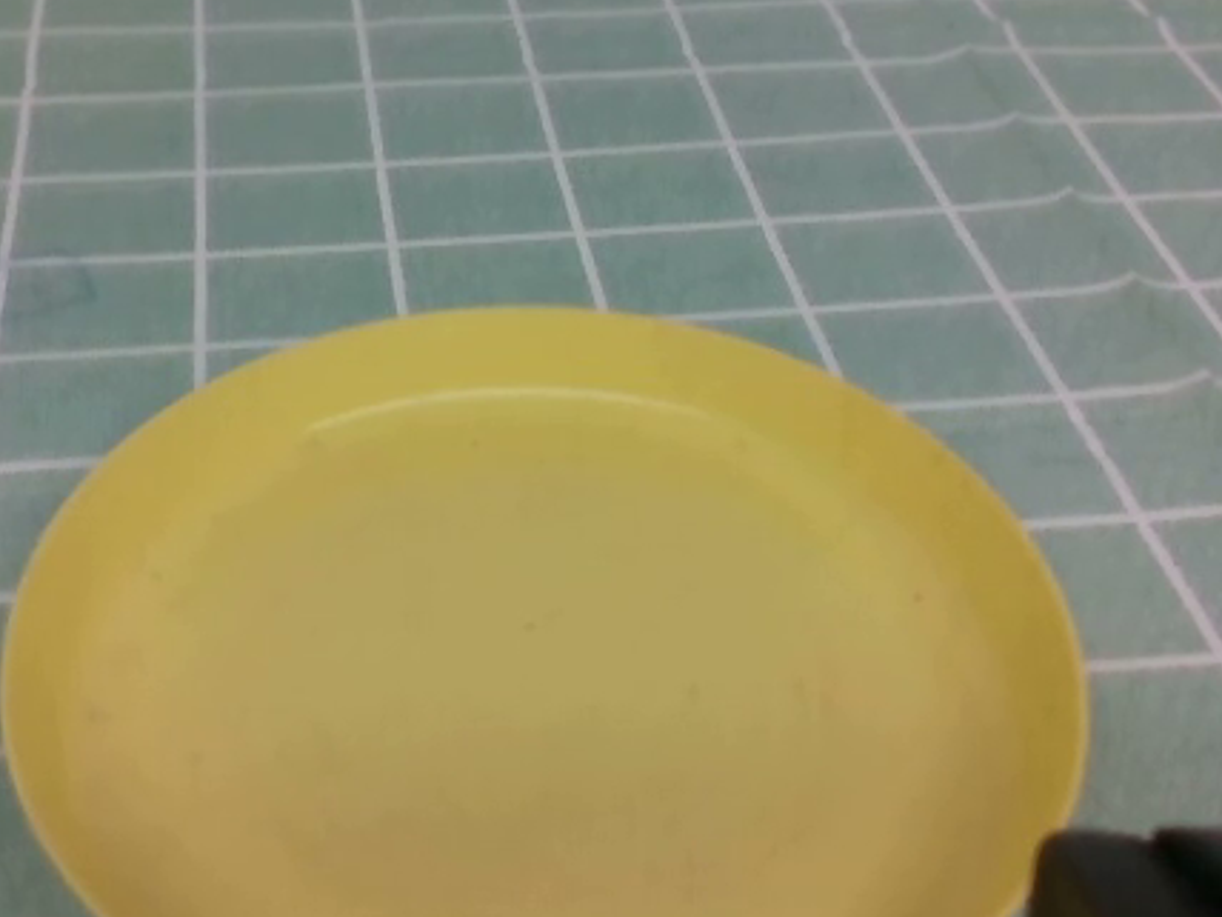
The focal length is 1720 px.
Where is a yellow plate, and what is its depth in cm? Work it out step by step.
Position in the image: (532, 678)
Endpoints: (1, 707), (1086, 707)
Span in the image = 1086 - 1 = 1085 px
True span: about 18.6 cm
Depth = focal length * true span / span in the image = 1720 * 18.6 / 1085 = 29.5 cm
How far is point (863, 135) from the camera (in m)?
0.462
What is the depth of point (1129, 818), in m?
0.304
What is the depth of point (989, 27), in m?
0.505
